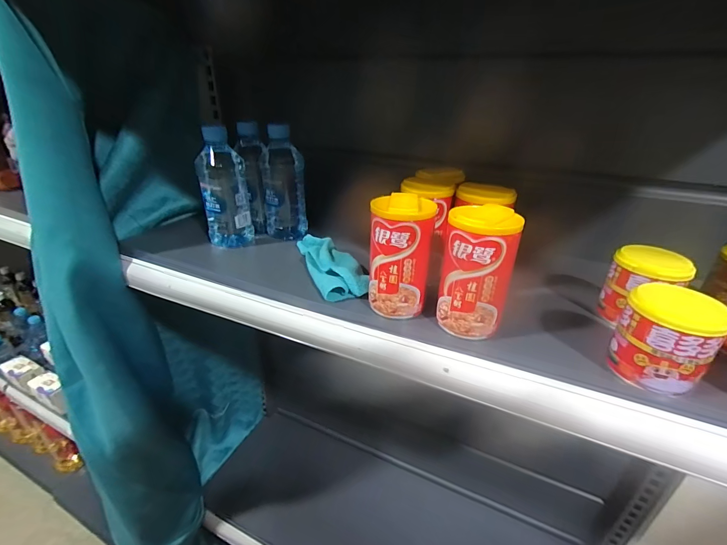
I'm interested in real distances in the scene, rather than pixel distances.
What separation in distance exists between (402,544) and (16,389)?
47.58 inches

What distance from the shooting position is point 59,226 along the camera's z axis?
1.493 ft

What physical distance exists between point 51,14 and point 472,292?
0.583 m

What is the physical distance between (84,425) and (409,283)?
0.632 metres

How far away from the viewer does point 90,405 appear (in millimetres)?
579

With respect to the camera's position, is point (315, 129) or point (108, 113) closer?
point (108, 113)

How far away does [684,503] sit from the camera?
2.522 ft

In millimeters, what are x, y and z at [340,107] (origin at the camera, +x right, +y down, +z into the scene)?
(-54, -389, 825)

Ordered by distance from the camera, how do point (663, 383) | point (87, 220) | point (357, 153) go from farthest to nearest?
point (357, 153) > point (87, 220) > point (663, 383)

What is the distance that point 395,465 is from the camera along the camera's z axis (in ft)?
3.143

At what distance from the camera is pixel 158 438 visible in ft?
2.129

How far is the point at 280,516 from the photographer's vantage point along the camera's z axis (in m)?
0.857

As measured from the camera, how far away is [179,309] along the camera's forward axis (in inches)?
26.93

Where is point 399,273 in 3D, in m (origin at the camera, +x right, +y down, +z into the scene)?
(0.036, 0.001, 0.351)

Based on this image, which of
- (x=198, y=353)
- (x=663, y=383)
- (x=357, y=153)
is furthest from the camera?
(x=357, y=153)

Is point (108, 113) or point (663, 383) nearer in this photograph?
point (663, 383)

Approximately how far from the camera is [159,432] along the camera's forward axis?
2.115ft

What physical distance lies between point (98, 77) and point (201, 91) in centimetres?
18.3

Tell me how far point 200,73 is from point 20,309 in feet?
3.767

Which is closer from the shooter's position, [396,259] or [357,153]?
[396,259]

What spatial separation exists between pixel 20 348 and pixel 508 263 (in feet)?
5.383

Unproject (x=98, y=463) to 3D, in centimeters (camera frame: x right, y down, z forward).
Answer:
(-48.0, 34.6, 63.4)

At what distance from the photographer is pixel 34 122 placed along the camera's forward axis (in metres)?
0.419
